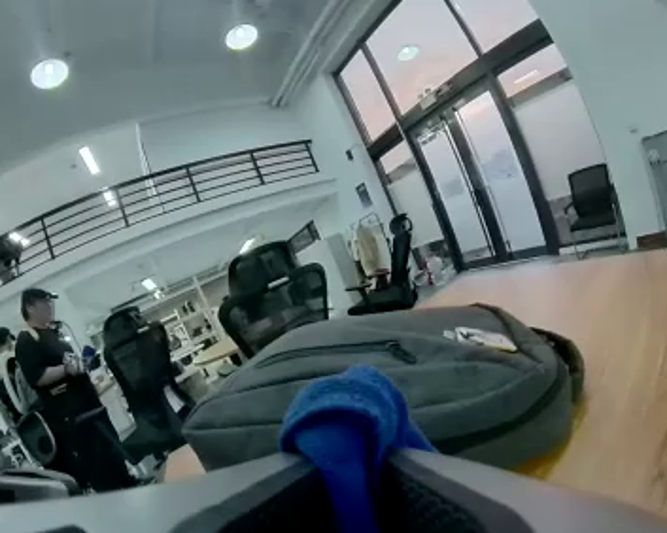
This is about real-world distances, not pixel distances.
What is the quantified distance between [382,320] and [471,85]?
440.1 centimetres

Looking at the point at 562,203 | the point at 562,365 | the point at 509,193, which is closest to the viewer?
the point at 562,365

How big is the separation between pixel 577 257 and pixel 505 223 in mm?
1167

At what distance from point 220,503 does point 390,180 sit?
18.748 ft

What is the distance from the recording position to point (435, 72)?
12.349ft

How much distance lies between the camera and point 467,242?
14.481 ft

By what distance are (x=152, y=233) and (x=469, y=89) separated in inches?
210.07

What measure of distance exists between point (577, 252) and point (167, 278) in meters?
6.772

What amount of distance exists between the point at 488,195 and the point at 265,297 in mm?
3860

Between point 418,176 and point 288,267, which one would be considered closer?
point 288,267

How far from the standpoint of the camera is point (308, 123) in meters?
6.070

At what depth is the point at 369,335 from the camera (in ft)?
0.979

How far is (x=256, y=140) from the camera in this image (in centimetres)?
575.1

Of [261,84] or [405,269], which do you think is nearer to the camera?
[405,269]

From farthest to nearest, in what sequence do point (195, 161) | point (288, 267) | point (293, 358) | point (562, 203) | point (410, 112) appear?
point (195, 161) → point (410, 112) → point (562, 203) → point (288, 267) → point (293, 358)

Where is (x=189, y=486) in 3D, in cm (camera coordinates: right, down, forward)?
(-4.1, 6.0, 6.1)

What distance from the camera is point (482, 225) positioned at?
4056 millimetres

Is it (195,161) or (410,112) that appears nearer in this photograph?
(410,112)

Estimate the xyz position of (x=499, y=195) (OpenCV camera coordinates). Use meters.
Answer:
(2.341, -1.064, 3.700)

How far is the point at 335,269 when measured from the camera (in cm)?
597.3

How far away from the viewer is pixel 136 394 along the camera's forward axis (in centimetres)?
127.5

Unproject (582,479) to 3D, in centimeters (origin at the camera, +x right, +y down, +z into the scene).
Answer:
(20.1, 16.5, 14.2)

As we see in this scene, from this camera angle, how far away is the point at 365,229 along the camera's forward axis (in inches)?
223.21
